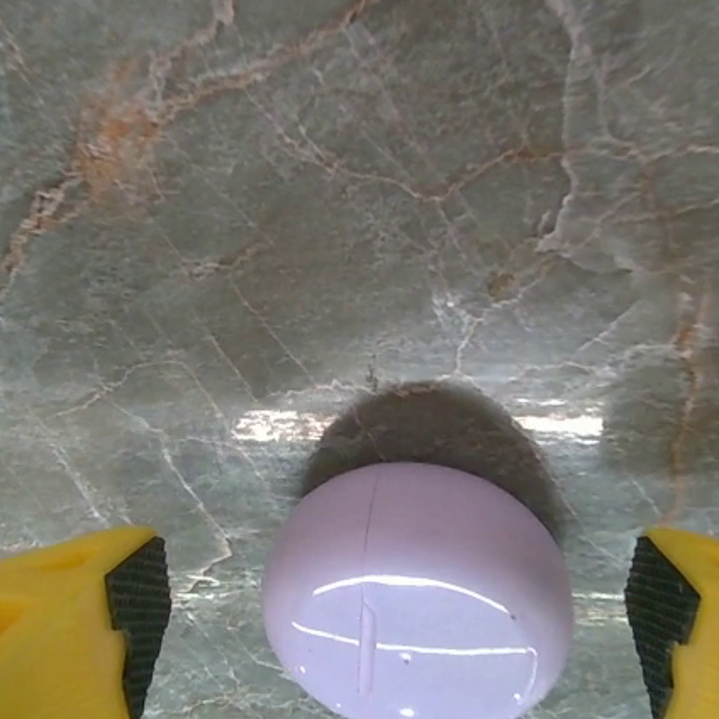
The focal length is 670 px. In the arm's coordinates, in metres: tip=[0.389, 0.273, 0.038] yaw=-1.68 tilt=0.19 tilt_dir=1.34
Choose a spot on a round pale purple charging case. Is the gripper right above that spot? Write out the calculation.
Round pale purple charging case: pixel (419, 601)
Spot straight below the gripper: (397, 557)
Error right in the image ≈ 0.004 m
Error up in the image ≈ -0.003 m
Image right, in the arm's axes = (cos(yaw), sin(yaw)) = (cos(-1.68), sin(-1.68)) = (-0.109, -0.994)
Image up, in the arm's axes = (-sin(yaw), cos(yaw)) = (0.994, -0.109)
Move = error right × image right + error up × image up = 0.004 × (-0.109, -0.994) + (-0.003) × (0.994, -0.109) = (-0.003, -0.004) m
Goal = tip + move = (0.389, 0.273) + (-0.003, -0.004) = (0.386, 0.269) m
Distance to move = √((-0.003)² + (-0.004)²) = 0.005 m
Lined up (within 0.02 m)? 0.005 < 0.02, so yes
